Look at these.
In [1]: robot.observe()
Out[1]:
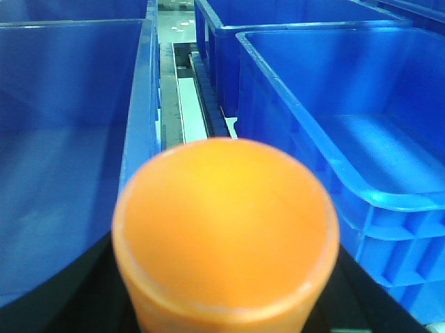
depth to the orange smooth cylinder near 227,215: 0.075m
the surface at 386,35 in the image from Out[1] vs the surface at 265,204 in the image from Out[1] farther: The surface at 386,35 in the image from Out[1]
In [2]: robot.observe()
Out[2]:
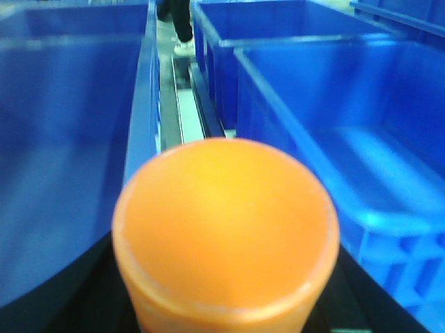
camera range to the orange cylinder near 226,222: 0.074m
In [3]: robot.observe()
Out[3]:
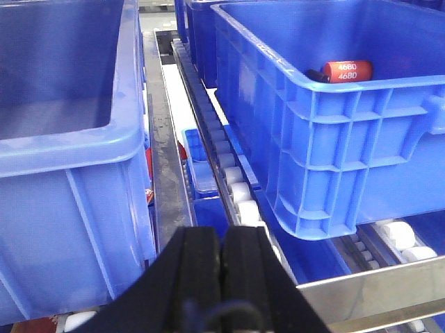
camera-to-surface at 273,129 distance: 0.351m
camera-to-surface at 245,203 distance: 0.388m
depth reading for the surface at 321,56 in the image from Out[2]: 0.563m
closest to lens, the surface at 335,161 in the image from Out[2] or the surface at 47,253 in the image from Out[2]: The surface at 47,253 in the image from Out[2]
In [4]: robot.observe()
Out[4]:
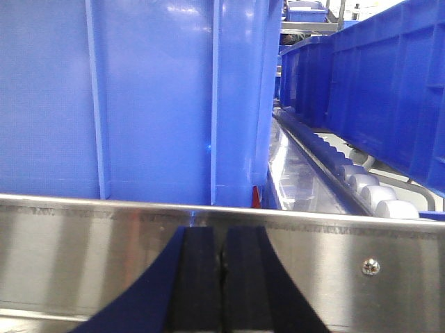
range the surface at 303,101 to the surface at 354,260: 0.541m
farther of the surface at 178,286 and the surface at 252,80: The surface at 252,80
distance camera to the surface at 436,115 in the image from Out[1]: 0.544m
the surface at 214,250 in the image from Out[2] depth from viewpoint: 0.069m
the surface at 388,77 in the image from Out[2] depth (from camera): 0.602m
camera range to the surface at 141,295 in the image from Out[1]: 0.066m
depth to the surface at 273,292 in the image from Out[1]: 0.064m
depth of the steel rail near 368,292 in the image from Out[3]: 0.299m
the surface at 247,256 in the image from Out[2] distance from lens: 0.068m
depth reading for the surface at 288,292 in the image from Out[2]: 0.063m
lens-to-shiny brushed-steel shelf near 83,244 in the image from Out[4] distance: 0.197m
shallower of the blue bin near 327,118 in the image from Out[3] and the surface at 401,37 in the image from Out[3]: The blue bin near 327,118 in the image from Out[3]
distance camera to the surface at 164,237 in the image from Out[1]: 0.072m
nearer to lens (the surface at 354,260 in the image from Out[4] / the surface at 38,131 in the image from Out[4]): The surface at 354,260 in the image from Out[4]
